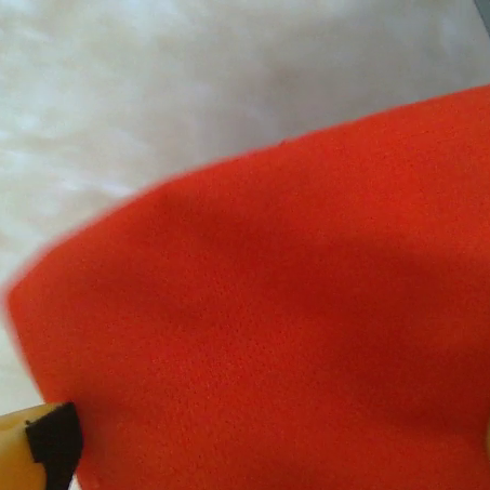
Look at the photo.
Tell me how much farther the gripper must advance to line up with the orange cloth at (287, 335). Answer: 0.9 in.
